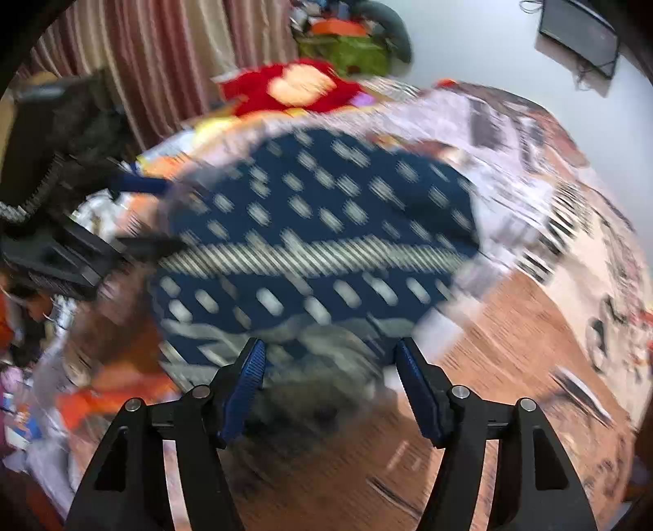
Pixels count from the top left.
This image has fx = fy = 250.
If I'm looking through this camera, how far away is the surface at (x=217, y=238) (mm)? 140 millimetres, roughly.
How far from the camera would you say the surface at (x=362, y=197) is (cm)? It's roughly 15.9 centimetres from the lens.
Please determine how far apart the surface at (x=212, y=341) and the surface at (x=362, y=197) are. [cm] Around 12.4 centimetres.
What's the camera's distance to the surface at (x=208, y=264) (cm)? That's 13.0 centimetres.
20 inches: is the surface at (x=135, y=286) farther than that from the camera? No.
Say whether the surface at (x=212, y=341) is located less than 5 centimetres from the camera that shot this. No.
